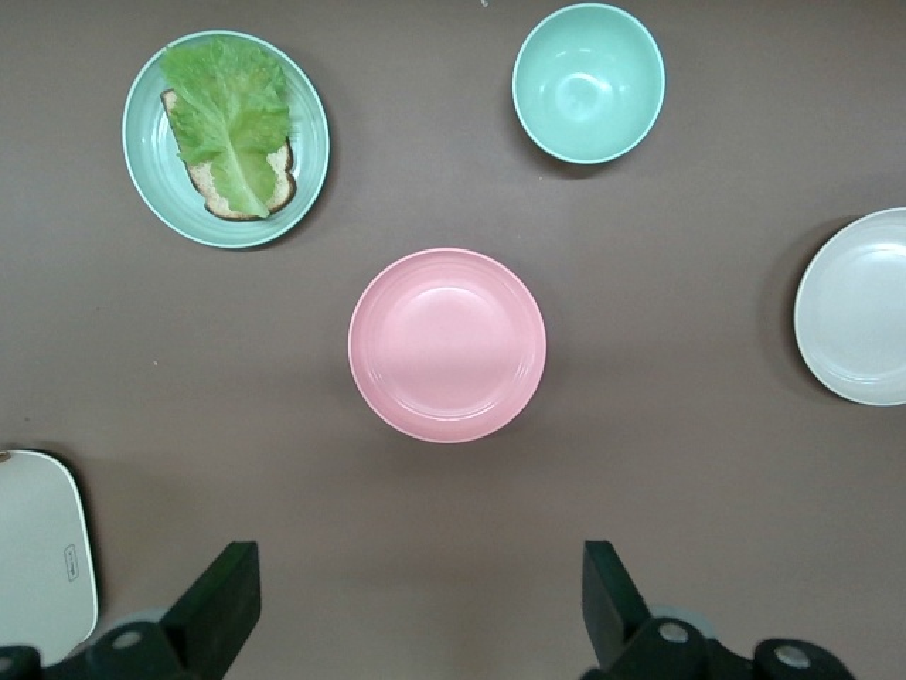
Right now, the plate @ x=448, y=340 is 41.3 centimeters from the gripper tips.
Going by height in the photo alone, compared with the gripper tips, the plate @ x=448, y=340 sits higher.
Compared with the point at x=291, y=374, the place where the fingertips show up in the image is lower.
